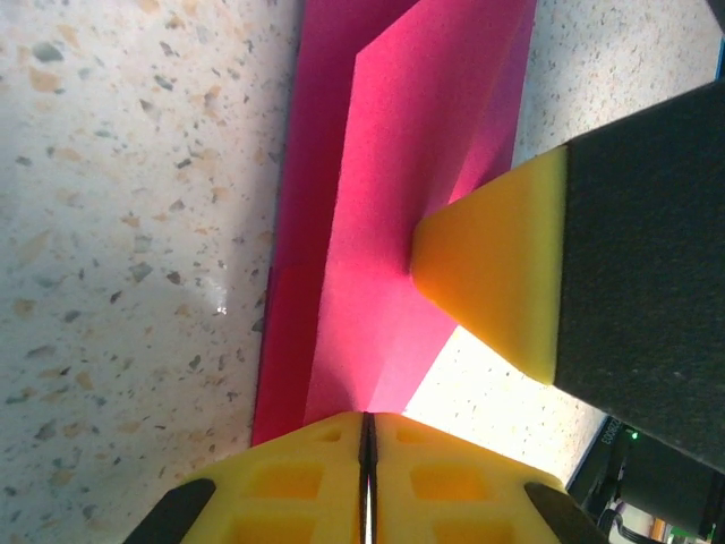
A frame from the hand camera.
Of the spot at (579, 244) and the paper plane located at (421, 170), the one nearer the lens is the spot at (579, 244).
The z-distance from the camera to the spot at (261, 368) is 90 mm.
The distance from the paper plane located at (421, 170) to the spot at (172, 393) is 66 mm.
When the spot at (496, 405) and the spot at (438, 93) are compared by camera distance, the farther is the spot at (496, 405).
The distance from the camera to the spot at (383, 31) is 77 mm.
